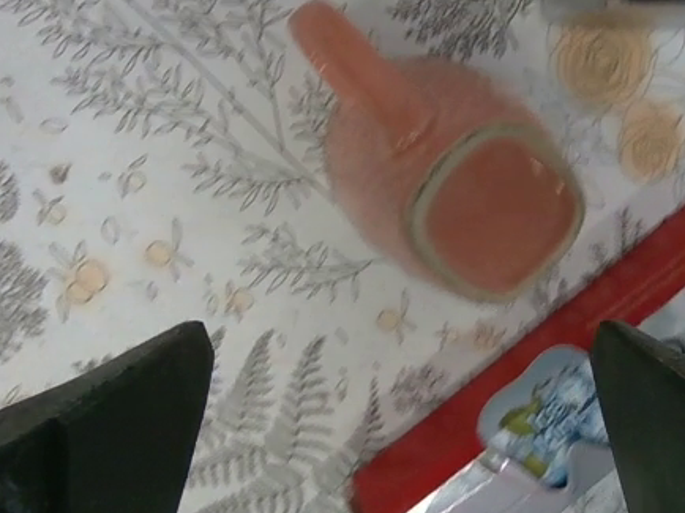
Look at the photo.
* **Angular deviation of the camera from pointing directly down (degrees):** 20
